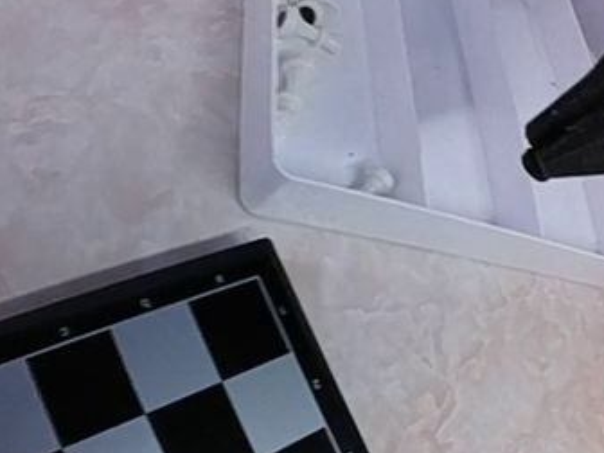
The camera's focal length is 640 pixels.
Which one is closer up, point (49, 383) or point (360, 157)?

point (49, 383)

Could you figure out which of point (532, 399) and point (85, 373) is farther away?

point (532, 399)

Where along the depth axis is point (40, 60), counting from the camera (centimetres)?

26.0

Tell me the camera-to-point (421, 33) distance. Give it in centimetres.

39.8

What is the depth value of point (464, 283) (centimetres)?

32.6

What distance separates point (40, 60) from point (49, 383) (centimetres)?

14.5

